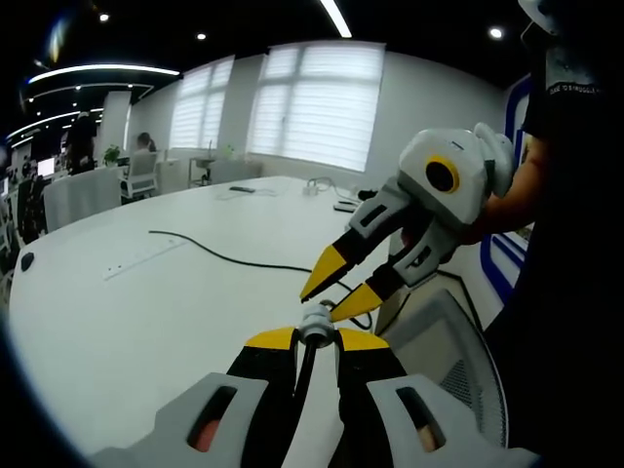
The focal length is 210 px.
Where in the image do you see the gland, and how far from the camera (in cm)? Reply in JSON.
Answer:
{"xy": [314, 327], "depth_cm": 11.6}

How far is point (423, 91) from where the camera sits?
5.717 feet

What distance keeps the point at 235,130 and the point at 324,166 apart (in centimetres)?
165.8

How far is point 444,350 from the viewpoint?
8.35 inches

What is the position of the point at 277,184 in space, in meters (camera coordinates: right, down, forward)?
(-0.308, -0.413, 1.621)

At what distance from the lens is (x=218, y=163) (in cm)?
150.5

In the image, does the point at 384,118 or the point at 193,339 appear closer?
the point at 193,339

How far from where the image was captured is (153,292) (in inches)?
13.21

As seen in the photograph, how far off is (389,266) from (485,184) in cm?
9.5

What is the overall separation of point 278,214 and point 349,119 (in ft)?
6.38

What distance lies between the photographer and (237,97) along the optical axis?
265.6 centimetres

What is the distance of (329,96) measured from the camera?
2.21 meters

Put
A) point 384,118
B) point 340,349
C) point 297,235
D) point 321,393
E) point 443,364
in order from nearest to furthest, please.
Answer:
point 340,349 → point 443,364 → point 321,393 → point 297,235 → point 384,118

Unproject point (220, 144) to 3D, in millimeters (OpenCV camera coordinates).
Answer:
(-1612, -1552, 3018)

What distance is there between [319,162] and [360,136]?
0.62 m

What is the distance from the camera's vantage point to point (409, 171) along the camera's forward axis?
0.14 meters

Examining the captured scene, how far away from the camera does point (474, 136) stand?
0.351ft

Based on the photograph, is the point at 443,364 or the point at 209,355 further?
the point at 209,355
